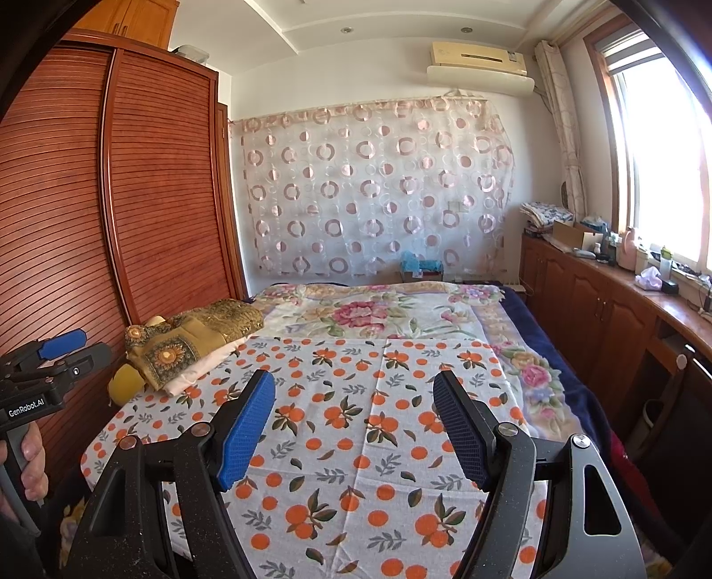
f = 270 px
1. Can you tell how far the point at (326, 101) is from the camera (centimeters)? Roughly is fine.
175
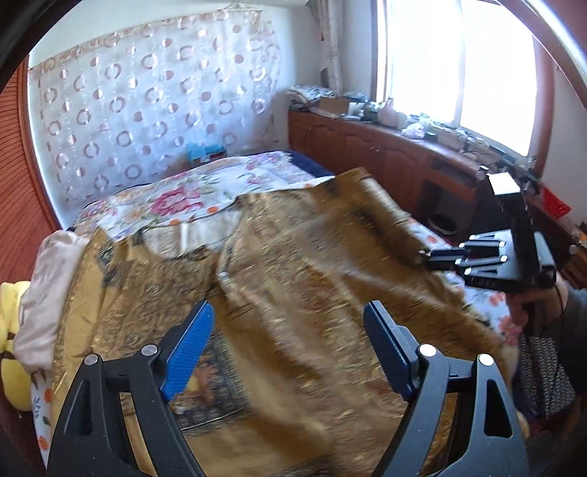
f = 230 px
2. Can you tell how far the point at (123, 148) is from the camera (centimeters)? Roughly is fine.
136
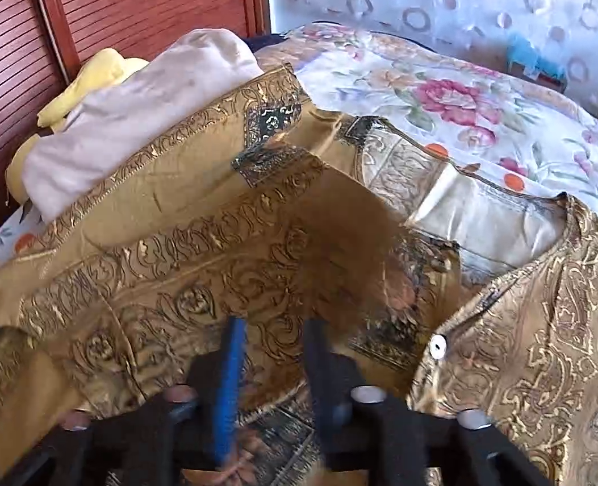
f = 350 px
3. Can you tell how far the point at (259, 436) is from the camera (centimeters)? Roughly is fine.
12
